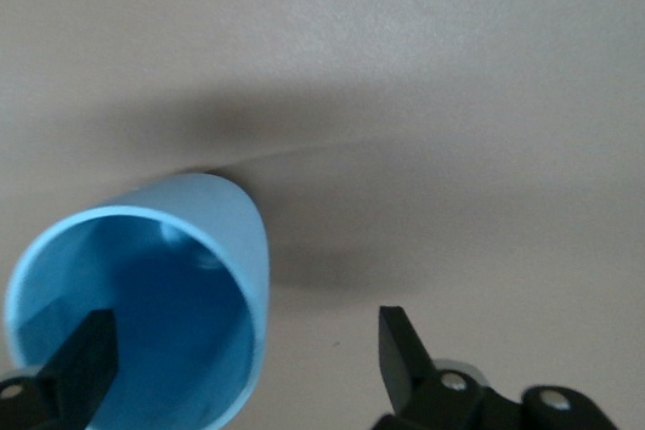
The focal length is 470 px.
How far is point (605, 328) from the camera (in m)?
0.235
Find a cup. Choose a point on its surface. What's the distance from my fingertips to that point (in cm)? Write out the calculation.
Where the fingertips would meet: at (247, 318), depth ≈ 16.4 cm
Cup: at (171, 254), depth ≈ 24.4 cm
Forward = object depth - fingertip depth = 24.4 - 16.4 = 8.0 cm
Right of the fingertips ≈ -4.5 cm
Down from the fingertips ≈ -0.4 cm
Straight-line distance = sqrt(forward^2 + right^2 + down^2) = sqrt(8.0^2 + (-4.5)^2 + (-0.4)^2) = 9.2 cm
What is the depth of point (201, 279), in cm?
23.7
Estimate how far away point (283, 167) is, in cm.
23.6
